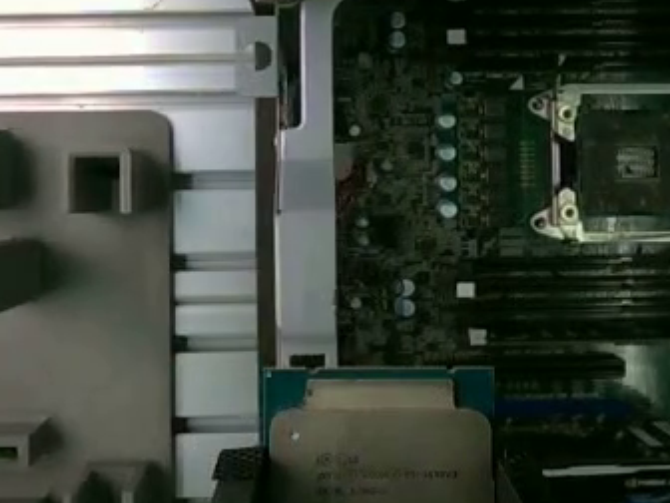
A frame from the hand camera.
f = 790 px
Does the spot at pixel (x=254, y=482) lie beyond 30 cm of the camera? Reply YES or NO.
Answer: NO
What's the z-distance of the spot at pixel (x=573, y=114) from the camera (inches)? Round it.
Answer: around 15 in
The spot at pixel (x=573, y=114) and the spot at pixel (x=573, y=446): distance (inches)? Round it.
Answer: around 6 in
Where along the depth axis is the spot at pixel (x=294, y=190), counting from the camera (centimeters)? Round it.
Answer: around 23 cm
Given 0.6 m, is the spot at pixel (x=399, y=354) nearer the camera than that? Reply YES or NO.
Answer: YES
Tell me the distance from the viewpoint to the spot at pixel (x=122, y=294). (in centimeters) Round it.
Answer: around 39 cm
